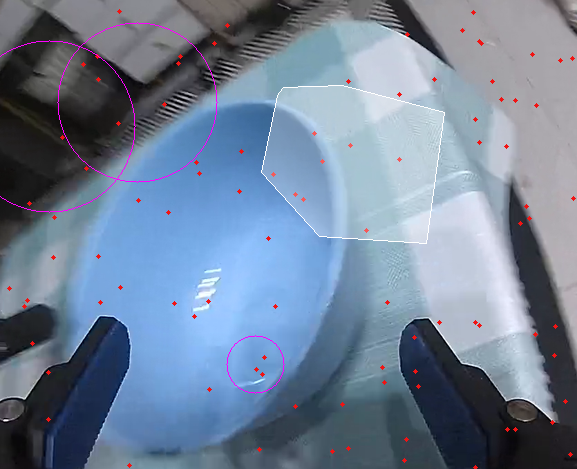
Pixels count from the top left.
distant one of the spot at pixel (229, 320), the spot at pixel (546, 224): the spot at pixel (546, 224)
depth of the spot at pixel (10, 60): 1434 mm
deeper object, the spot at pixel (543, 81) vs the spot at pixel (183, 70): the spot at pixel (183, 70)
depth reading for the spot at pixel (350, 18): 1079 mm
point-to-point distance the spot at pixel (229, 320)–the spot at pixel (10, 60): 1836 mm
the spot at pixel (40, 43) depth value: 1395 mm
